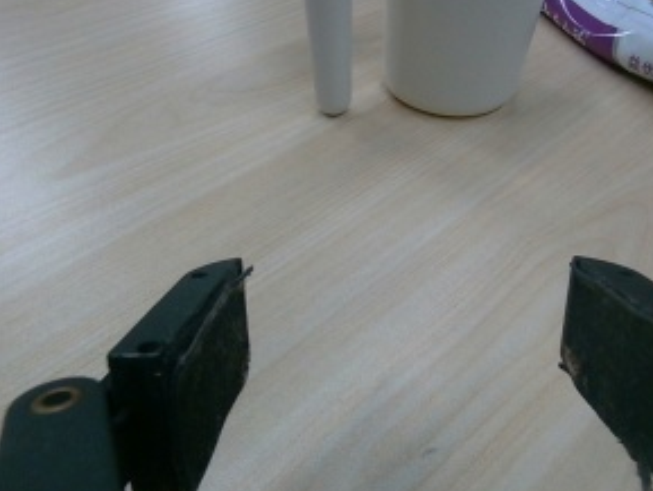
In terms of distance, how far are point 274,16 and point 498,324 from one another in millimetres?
261

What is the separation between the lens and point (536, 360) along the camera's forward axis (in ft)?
0.481

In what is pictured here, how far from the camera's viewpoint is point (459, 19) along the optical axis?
203 mm

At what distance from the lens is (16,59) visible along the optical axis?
0.289 metres

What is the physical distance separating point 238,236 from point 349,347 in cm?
6.4

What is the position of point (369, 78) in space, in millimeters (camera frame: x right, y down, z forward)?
(24, -92, 270)

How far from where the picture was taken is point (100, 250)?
18.6cm

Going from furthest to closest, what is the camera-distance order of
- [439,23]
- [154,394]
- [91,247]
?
[439,23] > [91,247] > [154,394]

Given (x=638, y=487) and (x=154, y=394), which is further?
(x=638, y=487)

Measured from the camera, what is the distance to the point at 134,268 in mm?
179

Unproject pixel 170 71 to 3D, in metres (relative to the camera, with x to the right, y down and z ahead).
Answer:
(-0.084, -0.095, 0.278)

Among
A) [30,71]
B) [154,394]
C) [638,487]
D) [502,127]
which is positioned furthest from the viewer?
[30,71]

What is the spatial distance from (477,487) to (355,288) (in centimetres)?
7.3

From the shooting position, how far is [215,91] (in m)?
0.262

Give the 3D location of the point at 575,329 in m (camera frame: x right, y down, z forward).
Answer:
(0.048, 0.016, 0.091)

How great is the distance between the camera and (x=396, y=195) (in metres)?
0.202

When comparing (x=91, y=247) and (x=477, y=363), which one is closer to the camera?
(x=477, y=363)

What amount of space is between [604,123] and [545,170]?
5.7 cm

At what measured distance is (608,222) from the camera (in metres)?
0.188

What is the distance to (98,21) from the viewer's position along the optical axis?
326 millimetres

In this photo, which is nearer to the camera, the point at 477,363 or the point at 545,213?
the point at 477,363

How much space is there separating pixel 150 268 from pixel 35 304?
0.121ft

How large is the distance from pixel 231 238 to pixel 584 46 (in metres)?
0.247
